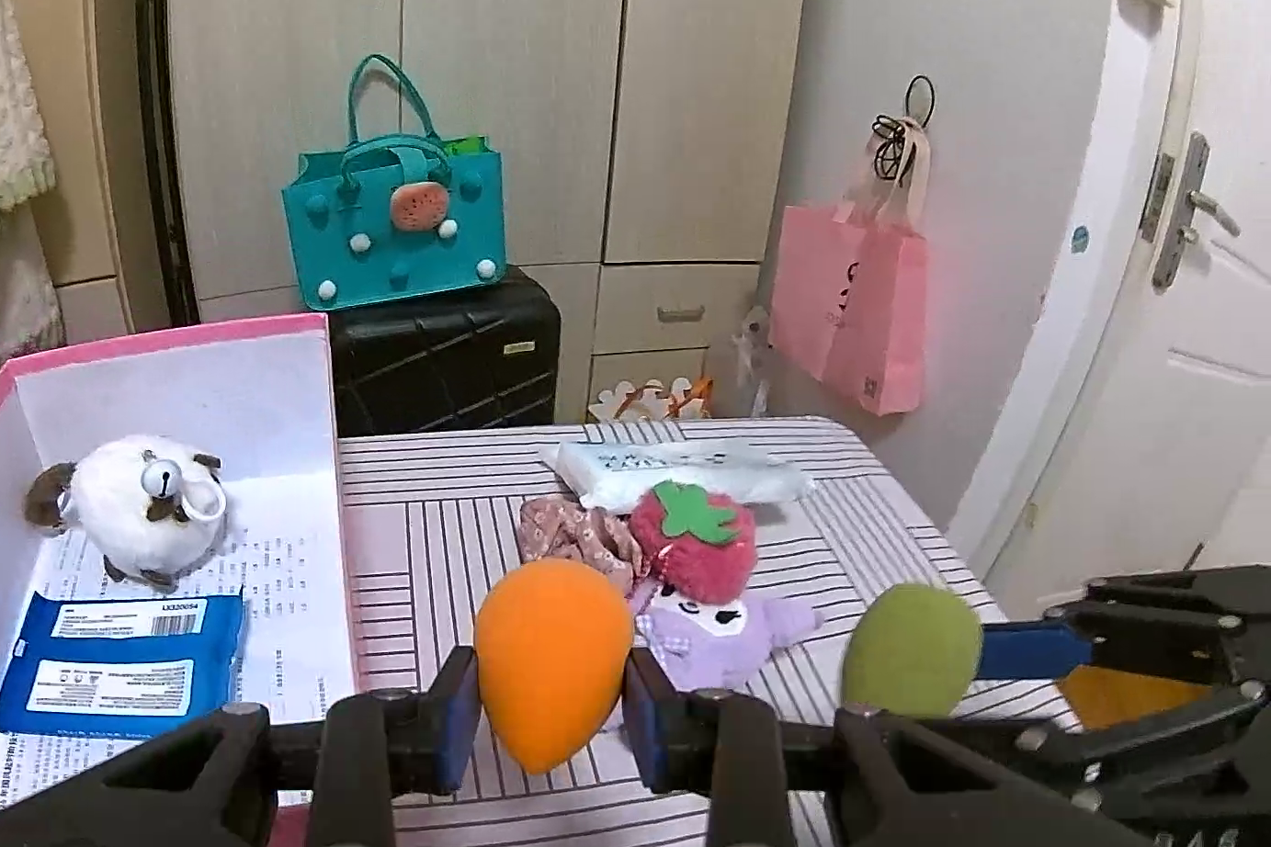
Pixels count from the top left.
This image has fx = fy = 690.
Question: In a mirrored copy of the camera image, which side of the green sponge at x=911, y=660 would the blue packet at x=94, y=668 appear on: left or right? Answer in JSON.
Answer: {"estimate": "right"}

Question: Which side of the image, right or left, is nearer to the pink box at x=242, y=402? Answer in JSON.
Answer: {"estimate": "left"}

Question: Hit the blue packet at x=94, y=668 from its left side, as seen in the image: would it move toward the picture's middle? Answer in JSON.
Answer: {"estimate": "yes"}

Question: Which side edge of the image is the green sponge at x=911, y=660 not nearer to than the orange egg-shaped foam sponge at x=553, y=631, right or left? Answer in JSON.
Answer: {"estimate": "left"}

